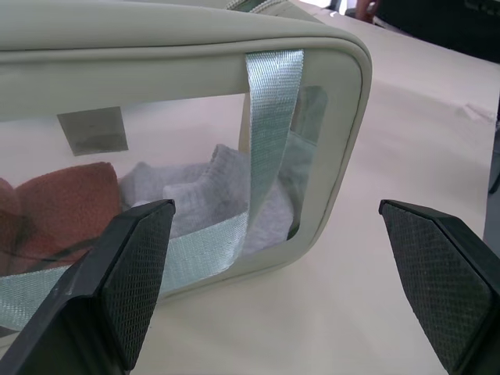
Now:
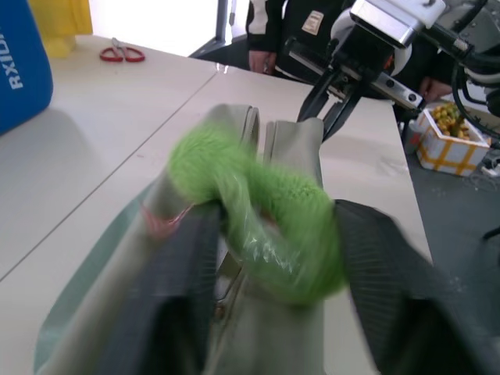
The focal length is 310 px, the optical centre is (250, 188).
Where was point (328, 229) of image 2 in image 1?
moved
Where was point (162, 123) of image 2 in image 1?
hidden
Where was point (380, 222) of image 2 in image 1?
on the gripper
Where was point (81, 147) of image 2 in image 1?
hidden
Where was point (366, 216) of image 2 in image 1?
on the gripper
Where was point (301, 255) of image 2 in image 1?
moved
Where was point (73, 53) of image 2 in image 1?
out of view
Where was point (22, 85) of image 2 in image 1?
out of view
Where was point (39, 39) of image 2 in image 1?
out of view
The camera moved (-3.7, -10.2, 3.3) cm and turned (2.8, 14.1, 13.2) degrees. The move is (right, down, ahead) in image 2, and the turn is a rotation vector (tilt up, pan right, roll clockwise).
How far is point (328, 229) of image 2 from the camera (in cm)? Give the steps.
Match in image 1: it moved, so can't triangulate
Estimated depth ≈ 9.9 cm
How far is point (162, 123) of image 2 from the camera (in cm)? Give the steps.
Match in image 1: hidden, so can't triangulate
Estimated depth ≈ 48.1 cm
